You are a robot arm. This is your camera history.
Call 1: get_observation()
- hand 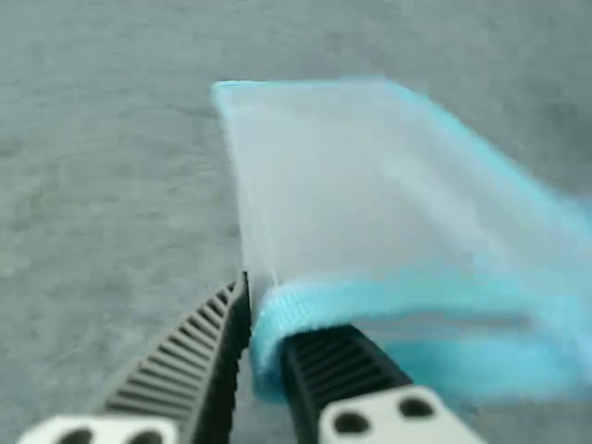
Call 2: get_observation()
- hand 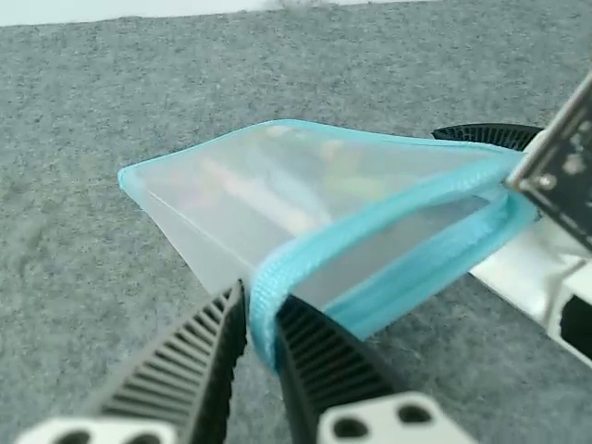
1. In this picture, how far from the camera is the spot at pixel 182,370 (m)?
Approx. 0.088 m.
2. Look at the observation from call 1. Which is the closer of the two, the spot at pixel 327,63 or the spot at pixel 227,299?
The spot at pixel 227,299.
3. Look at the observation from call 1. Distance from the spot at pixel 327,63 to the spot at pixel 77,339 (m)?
Approx. 0.222 m.
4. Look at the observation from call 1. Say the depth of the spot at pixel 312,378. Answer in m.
Approx. 0.087 m.
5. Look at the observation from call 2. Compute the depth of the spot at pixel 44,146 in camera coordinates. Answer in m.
Approx. 0.292 m.
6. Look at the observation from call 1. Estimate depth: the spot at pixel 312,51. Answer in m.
Approx. 0.287 m.
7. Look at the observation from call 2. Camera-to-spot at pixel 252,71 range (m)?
Approx. 0.322 m.
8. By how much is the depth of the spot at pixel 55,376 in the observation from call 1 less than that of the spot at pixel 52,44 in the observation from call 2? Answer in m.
0.152 m.
